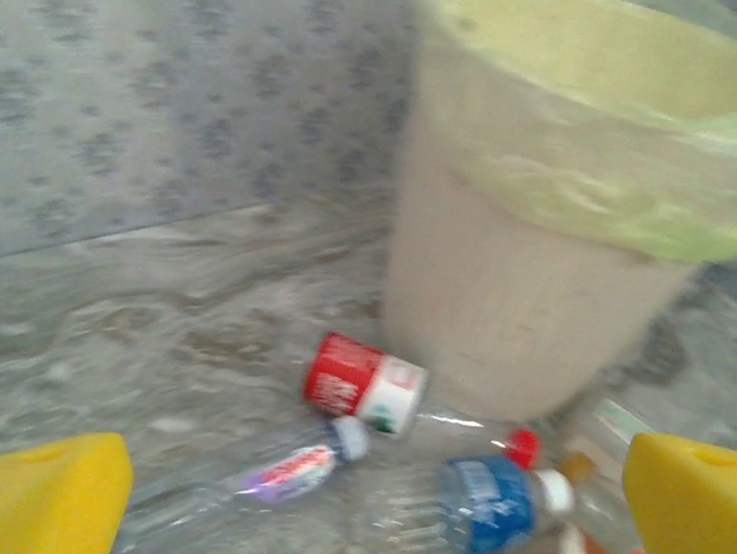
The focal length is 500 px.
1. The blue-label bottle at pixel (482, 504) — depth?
33 cm
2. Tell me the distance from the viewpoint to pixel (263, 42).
49 cm
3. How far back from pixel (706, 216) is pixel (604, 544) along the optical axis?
11 cm
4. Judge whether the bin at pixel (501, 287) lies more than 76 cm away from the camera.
No
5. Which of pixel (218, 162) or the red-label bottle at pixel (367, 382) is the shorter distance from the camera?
The red-label bottle at pixel (367, 382)
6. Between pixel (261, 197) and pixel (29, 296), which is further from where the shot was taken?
Pixel (261, 197)
